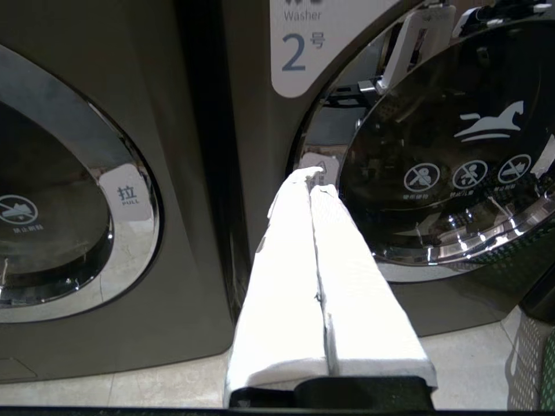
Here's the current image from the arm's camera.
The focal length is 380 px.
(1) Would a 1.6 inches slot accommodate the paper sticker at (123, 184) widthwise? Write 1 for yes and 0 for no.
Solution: 0
